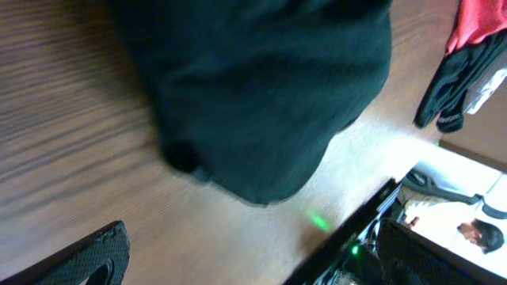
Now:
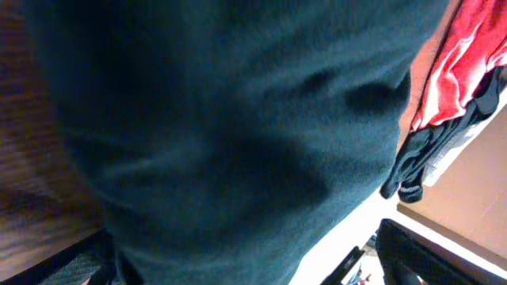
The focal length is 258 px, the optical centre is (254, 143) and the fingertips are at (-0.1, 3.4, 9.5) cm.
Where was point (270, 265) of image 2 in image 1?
[285, 146]
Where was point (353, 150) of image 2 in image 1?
[342, 54]
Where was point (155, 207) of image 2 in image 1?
[195, 97]
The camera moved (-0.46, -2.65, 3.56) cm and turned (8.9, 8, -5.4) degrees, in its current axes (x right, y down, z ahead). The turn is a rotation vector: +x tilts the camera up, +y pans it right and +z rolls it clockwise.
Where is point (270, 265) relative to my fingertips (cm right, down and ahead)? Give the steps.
In image 1: (285, 146)
Lens distortion: small
With the camera's turn undone = (285, 146) rotated by (-8.9, -8, 5.4) degrees = (247, 188)
Disparity in y = 188 - 265 = -77 px
Pixels from centre = 188 - 143 = 45 px
Depth = (focal length * move down - pixels from centre * move ahead) / disparity = (258 * (-2.65) - 45 * 3.56) / (-77) = (-683.7 - 160.2) / (-77) = -843.9 / (-77) = 11.0 cm
Right of the camera = (x - centre x) * depth / focal length = (270 - 254) * 11.0 / 258 = 0.7 cm
Down from the camera = (y - centre y) * depth / focal length = (265 - 143) * 11.0 / 258 = 5.2 cm
From the fingertips = (right, down, depth) - fingertips = (0.7, 5.2, 11.0) - (-0.1, 3.4, 9.5) = (0.8, 1.8, 1.5) cm
Between the fingers? no
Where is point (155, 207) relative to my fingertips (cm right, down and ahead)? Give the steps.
In image 1: (195, 97)
Lens distortion: small
With the camera's turn undone = (195, 97) rotated by (-8.9, -8, 5.4) degrees = (160, 129)
Disparity in y = 129 - 207 = -78 px
Pixels from centre = 129 - 143 = -14 px
Depth = (focal length * move down - pixels from centre * move ahead) / disparity = (258 * (-2.65) - (-14) * 3.56) / (-78) = (-683.7 - (-49.84)) / (-78) = -633.86 / (-78) = 8.1 cm
Right of the camera = (x - centre x) * depth / focal length = (155 - 254) * 8.1 / 258 = -3.1 cm
Down from the camera = (y - centre y) * depth / focal length = (207 - 143) * 8.1 / 258 = 2.0 cm
From the fingertips = (right, down, depth) - fingertips = (-3.1, 2.0, 8.1) - (-0.1, 3.4, 9.5) = (-3.0, -1.4, -1.4) cm
Between the fingers? maybe
